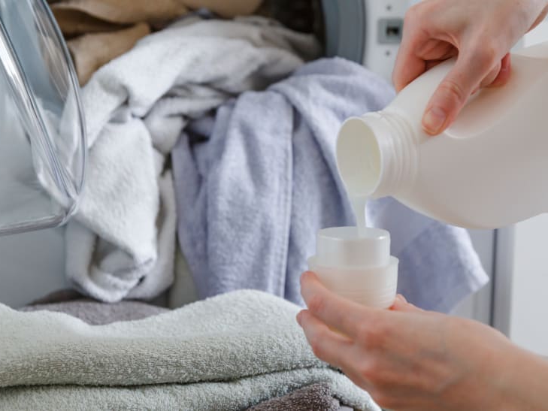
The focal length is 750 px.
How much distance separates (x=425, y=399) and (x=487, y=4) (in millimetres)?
347

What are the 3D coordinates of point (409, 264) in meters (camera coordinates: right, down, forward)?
(0.20, 0.09, 1.08)

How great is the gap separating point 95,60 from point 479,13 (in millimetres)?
634

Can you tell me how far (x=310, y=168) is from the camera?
1012 millimetres

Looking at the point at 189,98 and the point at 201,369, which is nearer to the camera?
the point at 201,369

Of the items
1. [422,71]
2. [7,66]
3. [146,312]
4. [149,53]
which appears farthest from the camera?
[149,53]

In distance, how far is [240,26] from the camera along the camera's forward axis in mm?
1190

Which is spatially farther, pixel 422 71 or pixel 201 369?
pixel 422 71

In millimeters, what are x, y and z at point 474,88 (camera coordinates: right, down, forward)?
(162, -94, 600)

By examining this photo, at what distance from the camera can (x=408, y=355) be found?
1.54 ft

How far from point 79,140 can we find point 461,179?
407 mm

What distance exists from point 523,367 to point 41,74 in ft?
1.88

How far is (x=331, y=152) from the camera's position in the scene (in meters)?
1.00

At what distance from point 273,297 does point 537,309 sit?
1.93 ft

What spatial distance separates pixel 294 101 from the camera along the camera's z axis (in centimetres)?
105

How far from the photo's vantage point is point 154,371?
0.57 meters

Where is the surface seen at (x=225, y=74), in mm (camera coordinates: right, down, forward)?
(-71, -193, 1098)

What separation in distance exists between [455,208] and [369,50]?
0.59m

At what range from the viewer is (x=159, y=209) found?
3.35 ft

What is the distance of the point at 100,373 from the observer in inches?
22.5

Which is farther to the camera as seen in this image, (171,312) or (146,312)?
(146,312)

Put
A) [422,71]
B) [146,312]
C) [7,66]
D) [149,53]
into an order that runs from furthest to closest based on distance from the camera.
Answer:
[149,53]
[146,312]
[422,71]
[7,66]

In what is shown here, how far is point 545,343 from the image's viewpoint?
1152 mm
